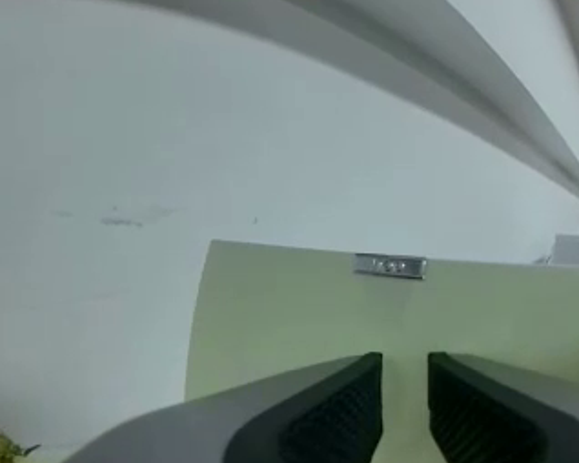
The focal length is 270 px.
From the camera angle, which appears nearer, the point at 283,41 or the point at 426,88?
the point at 283,41

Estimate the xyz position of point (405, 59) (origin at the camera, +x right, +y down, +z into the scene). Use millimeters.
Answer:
(236, -400, 526)

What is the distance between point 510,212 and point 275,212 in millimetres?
951

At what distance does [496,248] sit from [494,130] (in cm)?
43.8

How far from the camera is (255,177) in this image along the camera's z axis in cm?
41.0

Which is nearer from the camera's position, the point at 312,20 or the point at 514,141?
the point at 312,20

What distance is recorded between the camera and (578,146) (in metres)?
1.08

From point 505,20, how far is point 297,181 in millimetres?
760

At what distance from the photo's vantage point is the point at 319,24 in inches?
16.93

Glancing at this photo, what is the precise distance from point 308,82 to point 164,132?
23.4cm

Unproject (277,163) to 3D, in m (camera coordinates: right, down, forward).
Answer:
(-0.020, -0.102, 0.422)

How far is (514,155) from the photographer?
83.3 cm

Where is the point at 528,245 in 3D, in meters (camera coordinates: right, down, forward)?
(1.094, 0.075, 0.952)

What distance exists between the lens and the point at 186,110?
36.2 cm

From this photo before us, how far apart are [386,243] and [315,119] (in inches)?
10.83

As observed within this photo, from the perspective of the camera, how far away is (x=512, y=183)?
2.712 feet

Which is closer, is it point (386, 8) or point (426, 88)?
point (386, 8)

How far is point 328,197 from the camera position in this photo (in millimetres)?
464

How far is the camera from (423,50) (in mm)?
537

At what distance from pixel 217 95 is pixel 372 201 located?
0.32m

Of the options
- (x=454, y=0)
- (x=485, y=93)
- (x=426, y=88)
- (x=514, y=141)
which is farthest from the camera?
(x=514, y=141)

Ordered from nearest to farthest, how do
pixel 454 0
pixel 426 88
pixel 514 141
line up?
pixel 454 0 < pixel 426 88 < pixel 514 141

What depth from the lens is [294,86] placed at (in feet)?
1.39
